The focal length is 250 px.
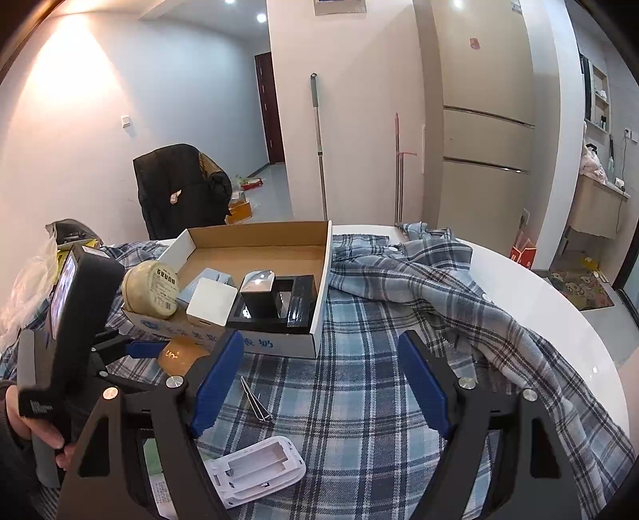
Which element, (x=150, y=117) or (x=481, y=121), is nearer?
(x=481, y=121)

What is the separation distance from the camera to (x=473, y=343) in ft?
0.61

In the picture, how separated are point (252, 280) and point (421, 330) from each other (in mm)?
171

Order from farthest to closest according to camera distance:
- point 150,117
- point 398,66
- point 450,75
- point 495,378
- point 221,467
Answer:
point 150,117 > point 398,66 > point 450,75 > point 495,378 > point 221,467

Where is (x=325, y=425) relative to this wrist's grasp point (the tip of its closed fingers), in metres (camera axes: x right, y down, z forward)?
(0.004, 0.084, 0.030)

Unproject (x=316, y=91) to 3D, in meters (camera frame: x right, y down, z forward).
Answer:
(-0.013, -1.091, 1.245)

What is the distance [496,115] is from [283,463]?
131.4 cm

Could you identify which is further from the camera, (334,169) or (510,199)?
(334,169)

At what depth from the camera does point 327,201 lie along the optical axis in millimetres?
1681

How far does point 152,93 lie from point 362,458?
2657 millimetres

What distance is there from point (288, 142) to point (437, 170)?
0.96 metres

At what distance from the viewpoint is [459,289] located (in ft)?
0.70

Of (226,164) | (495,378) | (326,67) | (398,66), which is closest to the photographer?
(495,378)

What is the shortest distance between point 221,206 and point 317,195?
660mm

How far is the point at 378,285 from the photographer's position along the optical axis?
10.00 inches

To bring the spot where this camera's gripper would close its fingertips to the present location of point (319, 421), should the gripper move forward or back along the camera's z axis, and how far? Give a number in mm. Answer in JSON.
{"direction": "forward", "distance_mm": 33}

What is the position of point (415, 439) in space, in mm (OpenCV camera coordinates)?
(72, 127, 139)

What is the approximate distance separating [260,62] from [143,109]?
2.77 metres

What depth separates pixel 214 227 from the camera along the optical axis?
351 mm

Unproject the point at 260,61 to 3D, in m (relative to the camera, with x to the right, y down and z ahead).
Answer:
(-0.994, -3.532, 3.044)

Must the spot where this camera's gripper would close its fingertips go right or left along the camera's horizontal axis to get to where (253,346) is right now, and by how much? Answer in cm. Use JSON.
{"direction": "left", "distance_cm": 6.0}

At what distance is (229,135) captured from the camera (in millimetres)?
2848

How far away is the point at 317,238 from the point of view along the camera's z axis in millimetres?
340

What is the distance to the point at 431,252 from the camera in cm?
28.0

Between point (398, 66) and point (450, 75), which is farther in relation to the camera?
point (398, 66)

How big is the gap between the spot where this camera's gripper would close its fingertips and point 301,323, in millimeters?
77

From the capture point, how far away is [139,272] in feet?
0.72
